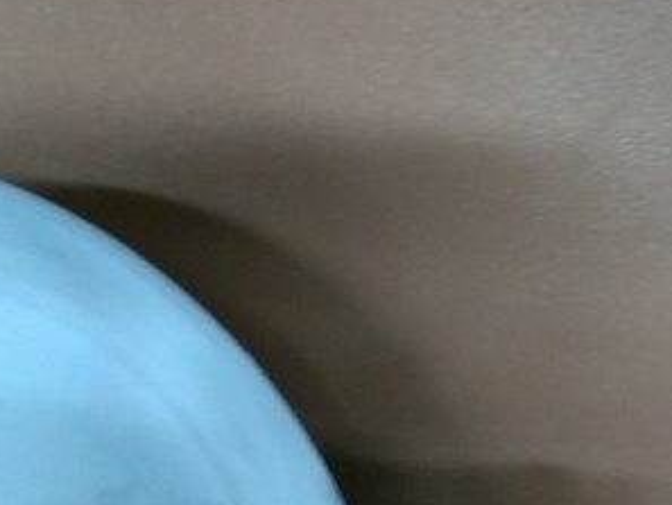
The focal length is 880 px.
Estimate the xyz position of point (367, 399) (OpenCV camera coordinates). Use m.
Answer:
(0.007, 0.029, 0.173)

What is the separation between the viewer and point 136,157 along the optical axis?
6.82 inches

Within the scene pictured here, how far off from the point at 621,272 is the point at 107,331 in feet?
0.319

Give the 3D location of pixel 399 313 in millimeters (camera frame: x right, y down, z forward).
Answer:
(13, 12, 170)

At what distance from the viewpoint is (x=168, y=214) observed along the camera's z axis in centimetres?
17.4

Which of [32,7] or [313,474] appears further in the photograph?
[32,7]

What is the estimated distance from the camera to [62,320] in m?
0.170

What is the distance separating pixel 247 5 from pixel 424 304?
6.6 centimetres

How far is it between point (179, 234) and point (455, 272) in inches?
2.14

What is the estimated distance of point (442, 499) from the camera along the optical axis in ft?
0.567

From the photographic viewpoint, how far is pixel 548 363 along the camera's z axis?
0.548ft

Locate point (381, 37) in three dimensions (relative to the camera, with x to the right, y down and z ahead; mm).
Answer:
(9, -41, 164)

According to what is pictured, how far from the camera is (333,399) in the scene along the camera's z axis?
0.570 ft

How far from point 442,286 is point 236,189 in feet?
0.144

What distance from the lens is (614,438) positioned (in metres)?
0.167

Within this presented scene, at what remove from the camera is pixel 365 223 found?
16.9 cm

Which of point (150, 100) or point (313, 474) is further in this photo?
point (150, 100)

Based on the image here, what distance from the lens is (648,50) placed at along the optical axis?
15.8 cm

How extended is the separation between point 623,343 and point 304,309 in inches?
2.44

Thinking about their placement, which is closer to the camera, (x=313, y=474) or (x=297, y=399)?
(x=313, y=474)

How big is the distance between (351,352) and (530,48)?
6.7cm
